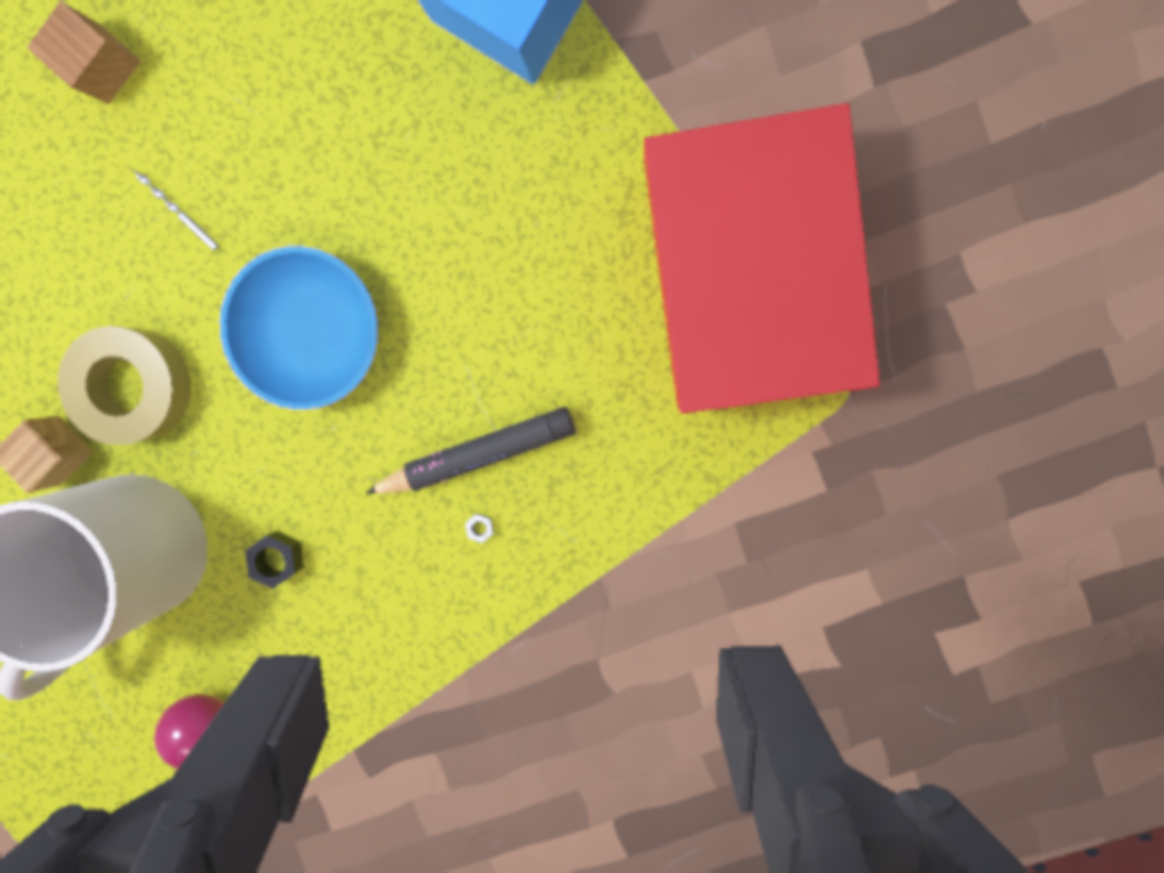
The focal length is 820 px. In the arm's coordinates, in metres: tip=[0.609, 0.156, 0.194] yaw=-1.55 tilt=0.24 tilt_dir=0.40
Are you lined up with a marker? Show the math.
Marker: pixel (480, 451)
Spot straight below the gripper: (600, 463)
Offset right in the image ~ -0.061 m
Offset up in the image ~ 0.008 m
Image right, in the arm's axes = (cos(yaw), sin(yaw)) = (cos(-1.55), sin(-1.55)) = (0.021, -1.000)
Image up, in the arm's axes = (-sin(yaw), cos(yaw)) = (1.000, 0.021)
Move = offset right * image right + offset up * image up = -0.061 * (0.021, -1.000) + 0.008 * (1.000, 0.021) = (0.007, 0.061) m
Goal = tip + move = (0.609, 0.156) + (0.007, 0.061) = (0.616, 0.217) m
Length of the move = sqrt(0.007**2 + 0.061**2) = 0.061 m
Lined up (within 0.02 m)? 0.061 >= 0.02, so no
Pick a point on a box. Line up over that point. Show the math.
Box: pixel (762, 260)
Spot straight below the gripper: (600, 463)
Offset right in the image ~ 0.075 m
Offset up in the image ~ 0.098 m
Image right, in the arm's axes = (cos(yaw), sin(yaw)) = (cos(-1.55), sin(-1.55)) = (0.021, -1.000)
Image up, in the arm's axes = (-sin(yaw), cos(yaw)) = (1.000, 0.021)
Move = offset right * image right + offset up * image up = 0.075 * (0.021, -1.000) + 0.098 * (1.000, 0.021) = (0.100, -0.073) m
Goal = tip + move = (0.609, 0.156) + (0.100, -0.073) = (0.709, 0.083) m
Length of the move = sqrt(0.100**2 + (-0.073)**2) = 0.124 m
Already lined up (within 0.02 m)? 0.124 >= 0.02, so no
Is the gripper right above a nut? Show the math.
Nut: pixel (474, 533)
Spot straight below the gripper: (600, 463)
Offset right in the image ~ -0.069 m
Offset up in the image ~ -0.037 m
Image right, in the arm's axes = (cos(yaw), sin(yaw)) = (cos(-1.55), sin(-1.55)) = (0.021, -1.000)
Image up, in the arm's axes = (-sin(yaw), cos(yaw)) = (1.000, 0.021)
Move = offset right * image right + offset up * image up = -0.069 * (0.021, -1.000) + (-0.037) * (1.000, 0.021) = (-0.038, 0.068) m
Goal = tip + move = (0.609, 0.156) + (-0.038, 0.068) = (0.571, 0.224) m
Length of the move = sqrt((-0.038)**2 + 0.068**2) = 0.078 m
Lined up (within 0.02 m)? 0.078 >= 0.02, so no
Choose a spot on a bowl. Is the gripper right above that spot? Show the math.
Bowl: pixel (298, 328)
Spot straight below the gripper: (600, 463)
Offset right in the image ~ -0.159 m
Offset up in the image ~ 0.073 m
Image right, in the arm's axes = (cos(yaw), sin(yaw)) = (cos(-1.55), sin(-1.55)) = (0.021, -1.000)
Image up, in the arm's axes = (-sin(yaw), cos(yaw)) = (1.000, 0.021)
Move = offset right * image right + offset up * image up = -0.159 * (0.021, -1.000) + 0.073 * (1.000, 0.021) = (0.070, 0.161) m
Goal = tip + move = (0.609, 0.156) + (0.070, 0.161) = (0.679, 0.317) m
Length of the move = sqrt(0.070**2 + 0.161**2) = 0.176 m
Lined up (within 0.02 m)? 0.176 >= 0.02, so no
